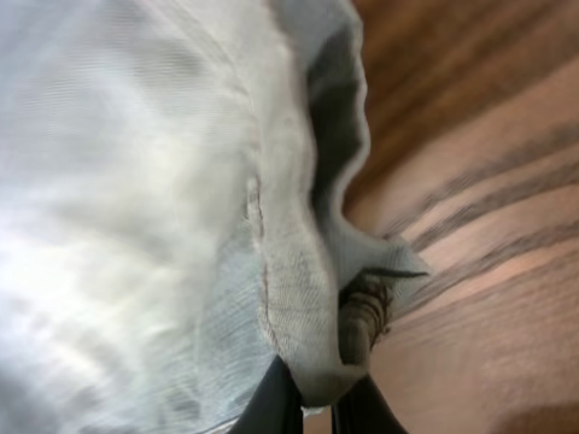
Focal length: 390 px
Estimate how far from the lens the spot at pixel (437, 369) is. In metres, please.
0.142 metres

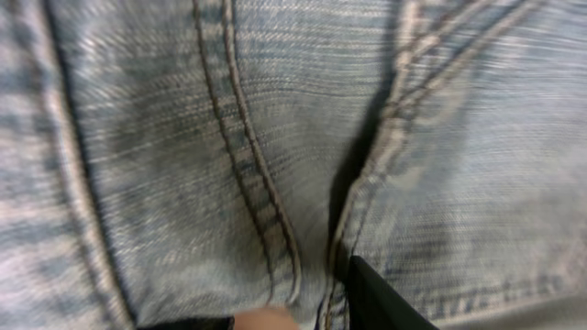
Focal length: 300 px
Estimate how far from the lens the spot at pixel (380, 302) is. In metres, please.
0.064 metres

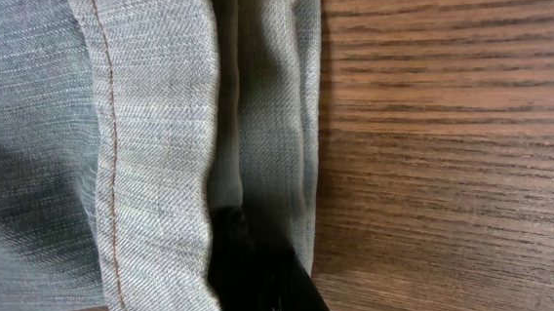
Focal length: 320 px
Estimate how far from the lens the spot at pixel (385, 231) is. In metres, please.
0.083 metres

